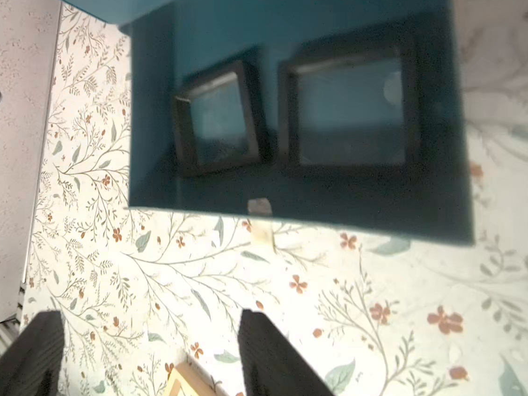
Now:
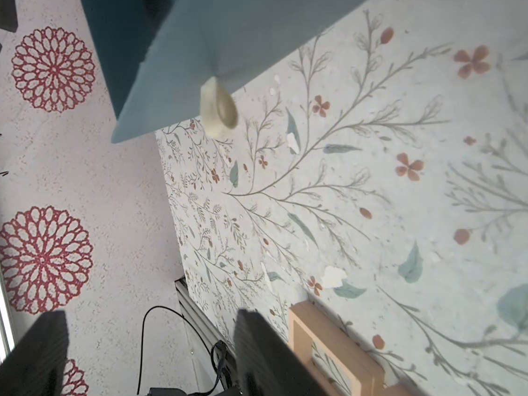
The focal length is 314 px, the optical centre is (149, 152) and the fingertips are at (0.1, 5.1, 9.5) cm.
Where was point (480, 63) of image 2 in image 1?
[352, 244]
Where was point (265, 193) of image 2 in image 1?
[172, 267]
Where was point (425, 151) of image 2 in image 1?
[310, 278]
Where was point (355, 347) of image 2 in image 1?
out of view
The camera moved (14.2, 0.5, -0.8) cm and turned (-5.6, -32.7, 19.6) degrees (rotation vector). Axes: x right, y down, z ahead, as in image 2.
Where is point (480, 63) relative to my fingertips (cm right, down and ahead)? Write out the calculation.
Match in image 1: (352, 244)
Lens distortion: small
Corrected for the turn = (352, 244) rotated by (5.6, 32.7, -19.6) degrees = (875, 89)
Shift in x = 875 − 480 = 395 px
Pixels from centre = 875 − 149 = 726 px
Depth = (focal length × move right − pixels from centre × move ahead) / shift = (314 × 14.2 − 726 × (-0.8)) / 395 = (4458.8 − (-580.8)) / 395 = 5039.6 / 395 = 12.8 cm
Right of the camera ≈ 13.5 cm
Down from the camera ≈ -3.4 cm
Offset = (right, down, depth) − fingertips = (13.5, -3.4, 12.8) − (0.1, 5.1, 9.5) = (13.4, -8.5, 3.3) cm
Would closing now pinch that exact spot? no
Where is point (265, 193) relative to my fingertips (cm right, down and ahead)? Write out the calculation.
Match in image 1: (172, 267)
Lens distortion: small
Corrected for the turn = (172, 267) rotated by (5.6, 32.7, -19.6) degrees = (423, 206)
Shift in x = 423 − 265 = 158 px
Pixels from centre = 423 − 149 = 274 px
Depth = (focal length × move right − pixels from centre × move ahead) / shift = (314 × 14.2 − 274 × (-0.8)) / 158 = (4458.8 − (-219.2)) / 158 = 4678 / 158 = 29.6 cm
Right of the camera ≈ 10.9 cm
Down from the camera ≈ 3.6 cm
Offset = (right, down, depth) − fingertips = (10.9, 3.6, 29.6) − (0.1, 5.1, 9.5) = (10.8, -1.5, 20.1) cm
Would closing now pinch that exact spot? no
